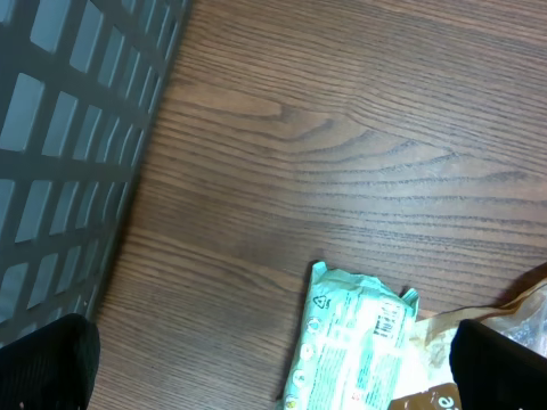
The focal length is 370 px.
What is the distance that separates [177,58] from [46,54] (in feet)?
0.500

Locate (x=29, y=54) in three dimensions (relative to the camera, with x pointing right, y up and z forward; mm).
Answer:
(-91, 56, 135)

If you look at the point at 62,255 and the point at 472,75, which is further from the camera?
the point at 472,75

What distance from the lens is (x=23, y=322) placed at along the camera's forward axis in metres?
0.187

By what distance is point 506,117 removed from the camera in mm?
272

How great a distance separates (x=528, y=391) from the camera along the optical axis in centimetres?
6.9

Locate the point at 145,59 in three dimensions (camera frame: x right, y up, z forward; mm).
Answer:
(-81, 92, 233)

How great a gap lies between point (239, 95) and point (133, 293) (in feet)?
0.577

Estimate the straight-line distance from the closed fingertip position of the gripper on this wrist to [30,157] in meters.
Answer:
0.128

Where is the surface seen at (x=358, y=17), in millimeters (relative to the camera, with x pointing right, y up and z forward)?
(64, 141, 277)

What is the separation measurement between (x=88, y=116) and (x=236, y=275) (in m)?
0.154

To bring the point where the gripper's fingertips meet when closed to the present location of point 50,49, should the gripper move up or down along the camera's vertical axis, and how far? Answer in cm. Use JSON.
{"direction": "up", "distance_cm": 9.6}

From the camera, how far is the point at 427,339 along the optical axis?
26.7 centimetres

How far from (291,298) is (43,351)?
22.0 centimetres

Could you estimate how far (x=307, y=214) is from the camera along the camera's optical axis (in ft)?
0.924

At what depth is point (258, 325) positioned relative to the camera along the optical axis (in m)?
0.286

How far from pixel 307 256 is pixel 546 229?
0.177 meters

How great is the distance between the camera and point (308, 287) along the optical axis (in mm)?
283

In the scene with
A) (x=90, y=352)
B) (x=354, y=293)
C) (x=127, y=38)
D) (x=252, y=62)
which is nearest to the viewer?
(x=90, y=352)

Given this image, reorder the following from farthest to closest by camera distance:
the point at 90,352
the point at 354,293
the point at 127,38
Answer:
the point at 354,293 → the point at 127,38 → the point at 90,352

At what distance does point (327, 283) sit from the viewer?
265 mm

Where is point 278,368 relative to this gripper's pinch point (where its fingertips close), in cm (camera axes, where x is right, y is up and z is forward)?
(0.6, -9.3, 19.0)

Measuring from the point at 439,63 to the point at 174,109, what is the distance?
20.2 cm

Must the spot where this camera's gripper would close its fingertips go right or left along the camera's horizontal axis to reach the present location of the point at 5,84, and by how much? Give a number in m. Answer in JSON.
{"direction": "left", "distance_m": 0.093}

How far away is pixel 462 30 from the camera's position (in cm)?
27.3

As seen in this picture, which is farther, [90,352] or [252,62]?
[252,62]

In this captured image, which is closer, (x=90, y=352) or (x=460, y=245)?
(x=90, y=352)
